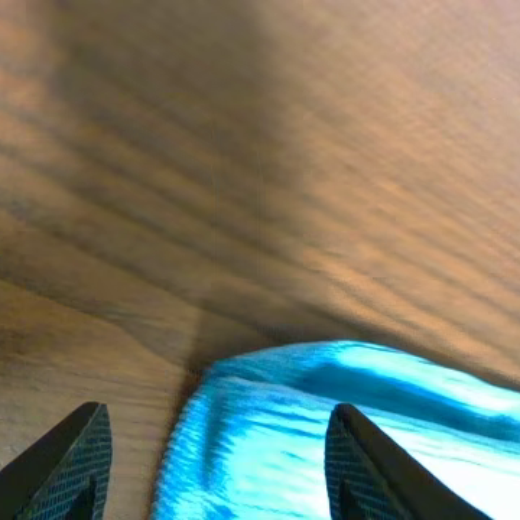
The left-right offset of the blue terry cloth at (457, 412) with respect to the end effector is 4.1 inches right.
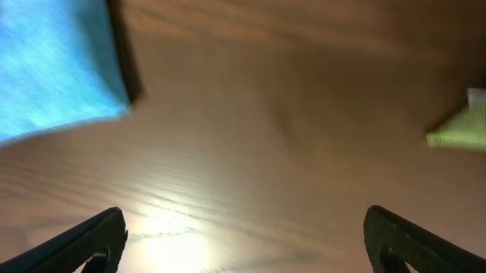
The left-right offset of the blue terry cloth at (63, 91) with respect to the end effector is 6.0 inches left.
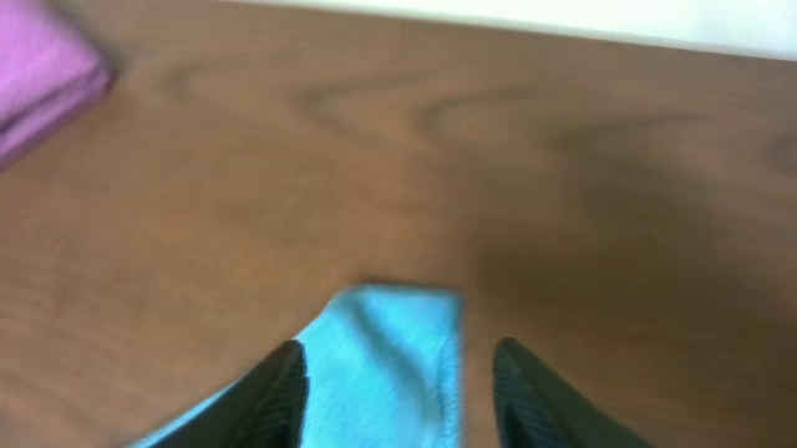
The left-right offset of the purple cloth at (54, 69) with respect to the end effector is 9.8 inches left.
